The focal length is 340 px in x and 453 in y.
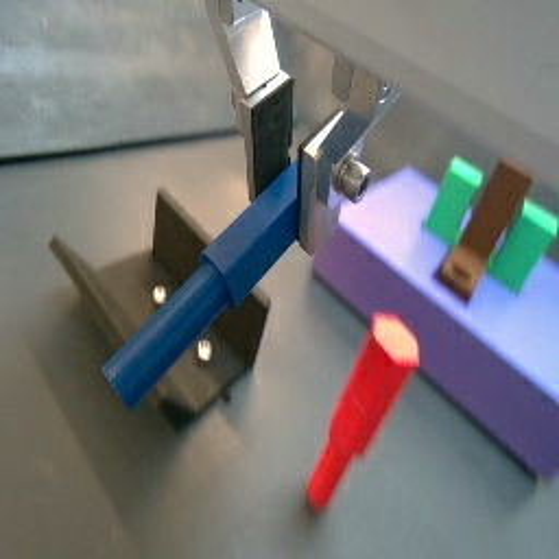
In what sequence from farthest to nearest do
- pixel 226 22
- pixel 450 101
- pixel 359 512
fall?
1. pixel 359 512
2. pixel 226 22
3. pixel 450 101

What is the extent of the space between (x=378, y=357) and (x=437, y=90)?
97mm

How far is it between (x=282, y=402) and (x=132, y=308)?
0.119m

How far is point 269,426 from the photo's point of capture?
224 millimetres

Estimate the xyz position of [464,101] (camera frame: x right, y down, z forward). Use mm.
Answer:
(35, -24, 61)

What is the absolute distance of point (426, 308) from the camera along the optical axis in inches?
11.10

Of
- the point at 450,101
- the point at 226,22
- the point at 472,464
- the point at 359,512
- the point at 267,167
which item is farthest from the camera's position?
the point at 472,464

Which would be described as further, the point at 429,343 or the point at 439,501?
the point at 429,343

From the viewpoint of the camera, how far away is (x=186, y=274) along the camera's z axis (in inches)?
10.53

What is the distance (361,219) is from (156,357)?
0.840ft

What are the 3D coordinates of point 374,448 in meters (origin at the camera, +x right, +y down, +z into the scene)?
(0.071, 0.089, 0.237)

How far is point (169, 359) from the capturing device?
0.121m

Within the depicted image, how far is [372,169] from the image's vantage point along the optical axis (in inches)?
23.00

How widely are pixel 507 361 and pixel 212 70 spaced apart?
46.3 centimetres

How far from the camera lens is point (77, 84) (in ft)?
1.195

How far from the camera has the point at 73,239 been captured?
0.281 metres

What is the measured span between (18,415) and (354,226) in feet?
0.884

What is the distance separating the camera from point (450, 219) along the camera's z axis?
34.6cm

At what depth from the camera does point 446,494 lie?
0.230 m

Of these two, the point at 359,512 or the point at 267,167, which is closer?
the point at 267,167

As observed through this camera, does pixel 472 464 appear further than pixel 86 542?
Yes

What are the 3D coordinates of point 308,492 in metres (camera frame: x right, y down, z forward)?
(0.021, 0.095, 0.201)

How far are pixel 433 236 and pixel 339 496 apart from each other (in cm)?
23.8
